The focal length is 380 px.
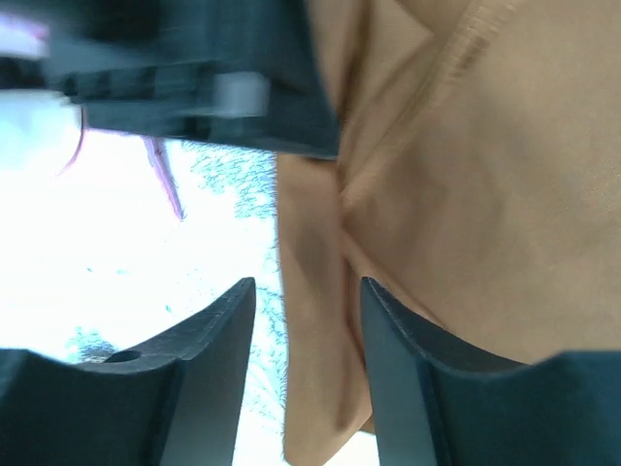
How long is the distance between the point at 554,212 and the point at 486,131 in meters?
0.045

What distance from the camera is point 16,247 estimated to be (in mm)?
278

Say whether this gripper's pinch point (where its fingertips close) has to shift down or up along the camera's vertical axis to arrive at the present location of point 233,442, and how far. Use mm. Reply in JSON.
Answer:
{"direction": "down", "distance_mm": 39}

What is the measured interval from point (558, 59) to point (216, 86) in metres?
0.139

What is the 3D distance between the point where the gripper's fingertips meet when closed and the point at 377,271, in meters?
0.058

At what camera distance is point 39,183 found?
254 mm

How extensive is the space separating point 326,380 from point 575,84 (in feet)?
0.571

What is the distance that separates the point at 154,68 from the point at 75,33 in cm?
2.1

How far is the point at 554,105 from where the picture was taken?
0.502 feet

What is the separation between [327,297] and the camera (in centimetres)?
19.9

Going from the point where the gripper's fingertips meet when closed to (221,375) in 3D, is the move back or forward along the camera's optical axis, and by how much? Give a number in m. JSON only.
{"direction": "back", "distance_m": 0.057}

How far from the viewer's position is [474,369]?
63 mm

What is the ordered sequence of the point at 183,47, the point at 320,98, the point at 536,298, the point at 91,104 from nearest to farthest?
the point at 183,47, the point at 91,104, the point at 320,98, the point at 536,298

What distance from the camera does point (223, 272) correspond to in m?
0.225

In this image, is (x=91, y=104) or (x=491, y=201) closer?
(x=91, y=104)

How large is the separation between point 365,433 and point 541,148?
0.178 meters

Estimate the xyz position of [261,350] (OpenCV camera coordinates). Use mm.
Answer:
(-30, 69, 232)

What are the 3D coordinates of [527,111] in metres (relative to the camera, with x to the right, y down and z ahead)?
(0.090, -0.052, 0.157)

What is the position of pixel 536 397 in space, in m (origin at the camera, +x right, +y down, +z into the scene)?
(0.023, 0.016, 0.038)

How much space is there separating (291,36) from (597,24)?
0.381 feet

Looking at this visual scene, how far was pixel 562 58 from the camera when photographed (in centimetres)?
14.8

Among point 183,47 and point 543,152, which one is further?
point 543,152

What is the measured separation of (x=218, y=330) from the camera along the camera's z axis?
0.299 ft

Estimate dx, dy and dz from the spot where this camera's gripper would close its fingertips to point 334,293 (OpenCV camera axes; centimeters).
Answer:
(1.4, 1.0, 5.0)

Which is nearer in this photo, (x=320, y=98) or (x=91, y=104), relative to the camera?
(x=91, y=104)

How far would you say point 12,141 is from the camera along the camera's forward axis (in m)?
0.189

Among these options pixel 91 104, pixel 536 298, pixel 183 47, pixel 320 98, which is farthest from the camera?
pixel 536 298
